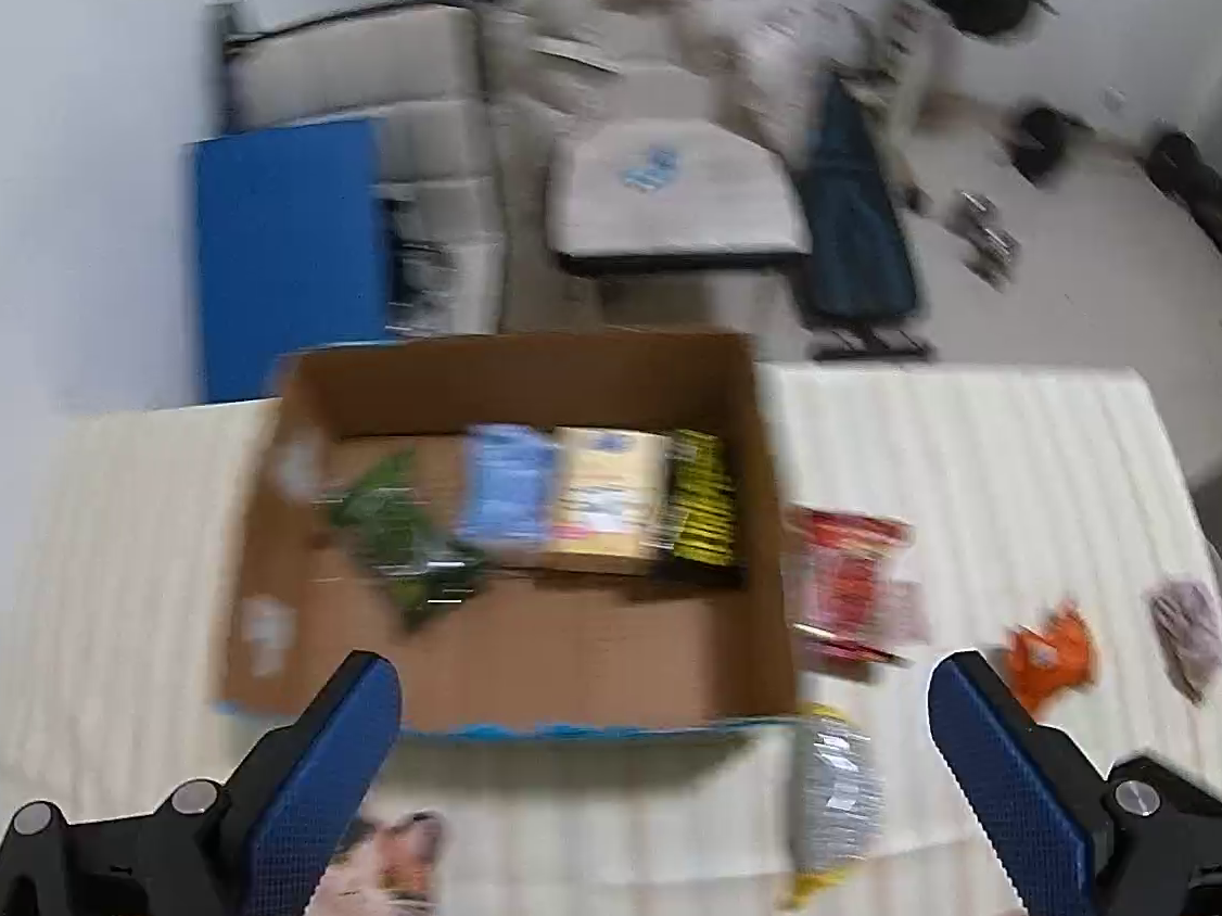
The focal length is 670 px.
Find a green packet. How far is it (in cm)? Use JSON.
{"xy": [403, 546], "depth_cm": 41.1}
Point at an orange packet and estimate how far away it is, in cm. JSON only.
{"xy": [1048, 654], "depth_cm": 40.7}
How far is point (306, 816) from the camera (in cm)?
7.4
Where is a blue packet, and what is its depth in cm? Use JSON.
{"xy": [506, 486], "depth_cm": 44.4}
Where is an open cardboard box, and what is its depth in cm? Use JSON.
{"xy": [506, 682], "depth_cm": 41.7}
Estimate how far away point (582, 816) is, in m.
0.38
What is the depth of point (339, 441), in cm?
48.9
